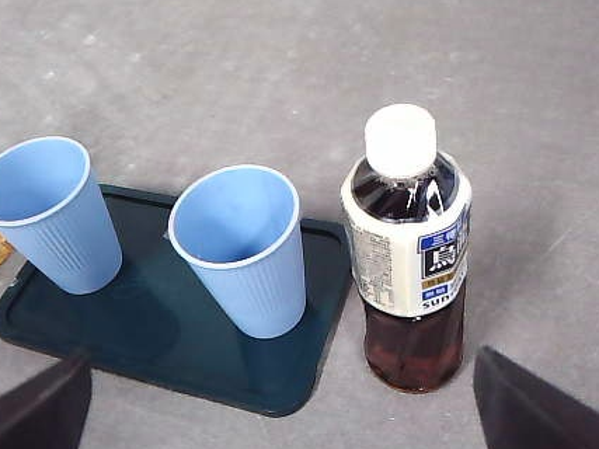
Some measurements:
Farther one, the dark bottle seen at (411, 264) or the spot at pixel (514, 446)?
dark bottle seen at (411, 264)
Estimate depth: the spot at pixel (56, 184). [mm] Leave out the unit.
480
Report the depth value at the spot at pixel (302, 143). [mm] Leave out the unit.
574
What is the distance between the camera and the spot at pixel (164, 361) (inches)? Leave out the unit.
17.8
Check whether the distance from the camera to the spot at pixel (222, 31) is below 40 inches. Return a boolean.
true
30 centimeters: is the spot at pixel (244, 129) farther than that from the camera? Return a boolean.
true
